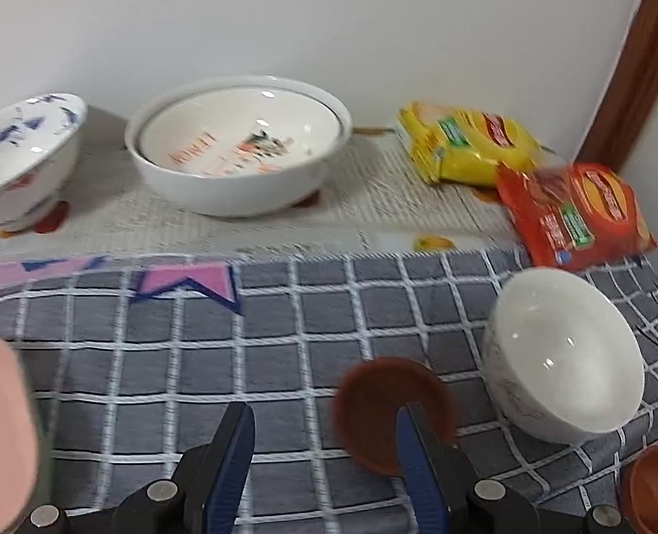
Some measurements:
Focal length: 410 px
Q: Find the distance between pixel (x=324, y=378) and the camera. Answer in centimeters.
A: Roughly 22.4 cm
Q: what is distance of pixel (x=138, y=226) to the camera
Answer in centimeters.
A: Roughly 29.3 cm
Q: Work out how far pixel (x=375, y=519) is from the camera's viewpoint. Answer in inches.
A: Roughly 6.7 in
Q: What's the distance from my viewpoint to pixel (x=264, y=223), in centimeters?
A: Roughly 30.0 cm
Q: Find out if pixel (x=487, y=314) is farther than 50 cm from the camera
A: No
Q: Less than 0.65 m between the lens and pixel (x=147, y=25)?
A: Yes
